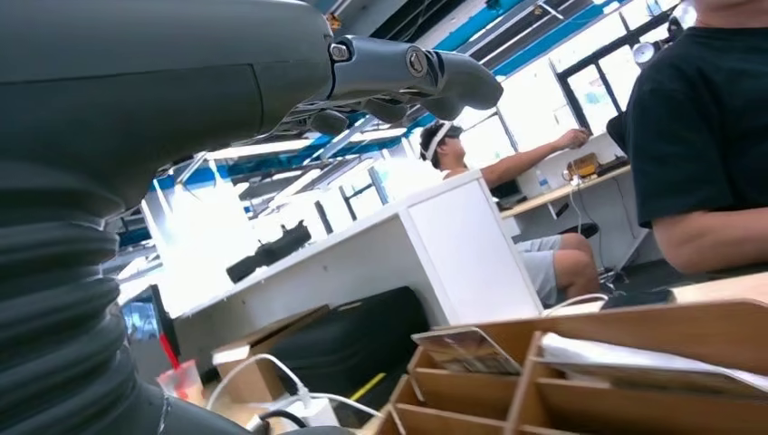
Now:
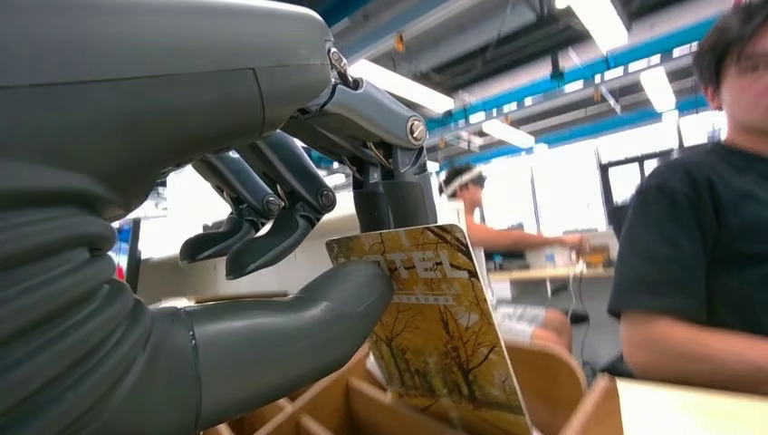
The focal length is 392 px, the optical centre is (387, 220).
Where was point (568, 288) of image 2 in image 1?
[570, 205]
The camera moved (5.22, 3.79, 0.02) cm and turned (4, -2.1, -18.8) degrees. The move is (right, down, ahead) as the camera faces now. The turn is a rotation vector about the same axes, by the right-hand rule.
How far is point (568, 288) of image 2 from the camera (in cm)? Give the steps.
Match in image 1: (570, 205)
Lens distortion: small
Corrected for the turn = (570, 205) rotated by (-4, 2.1, 18.8) degrees = (579, 295)
Disparity in x = 579 - 568 = 11 px
Pixels from centre = 579 - 387 = 192 px
Depth = (focal length * move right - pixels from centre * move ahead) / disparity = (392 * 5.22 - 192 * 0.02) / 11 = (2046.24 - 3.84) / 11 = 2042.4 / 11 = 185.7 cm
